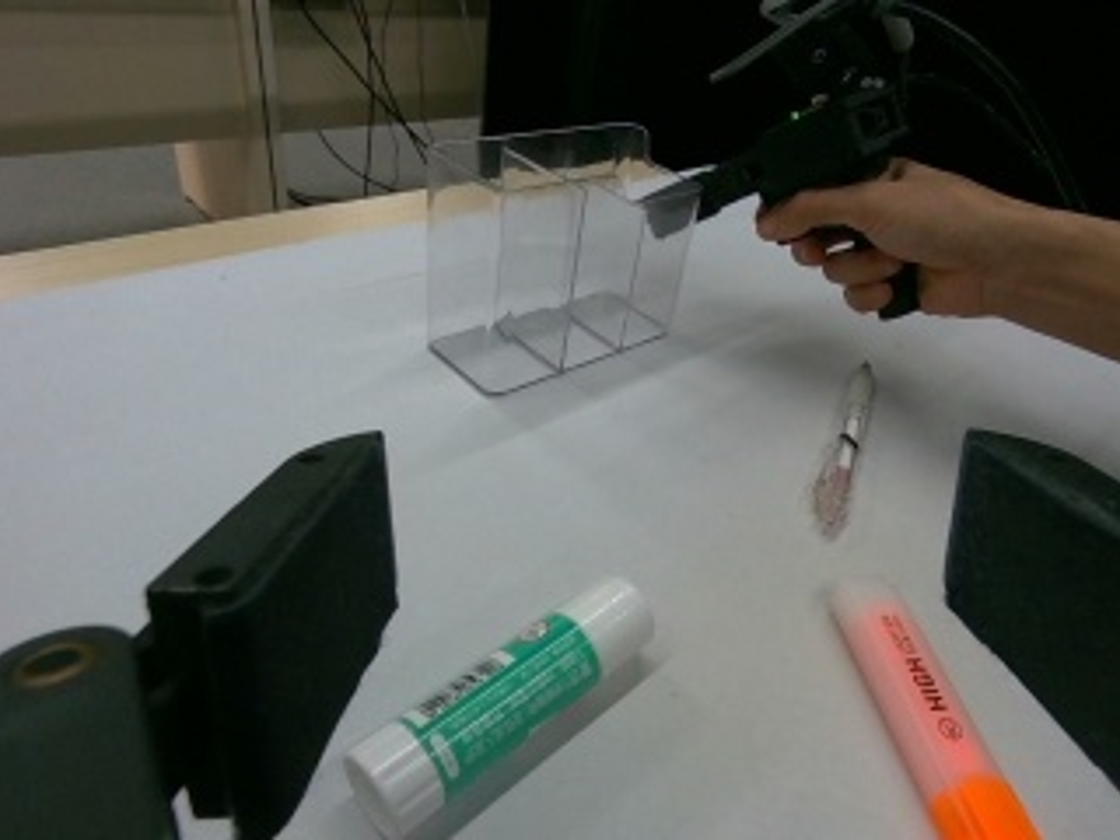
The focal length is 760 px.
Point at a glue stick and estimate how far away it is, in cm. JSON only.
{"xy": [414, 764], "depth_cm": 18.8}
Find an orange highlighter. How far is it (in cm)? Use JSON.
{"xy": [974, 806], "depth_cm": 21.0}
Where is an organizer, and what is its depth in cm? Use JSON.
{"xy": [558, 215], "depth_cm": 32.3}
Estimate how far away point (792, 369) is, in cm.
42.6
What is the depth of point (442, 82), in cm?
177.2
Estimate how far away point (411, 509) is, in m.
0.292
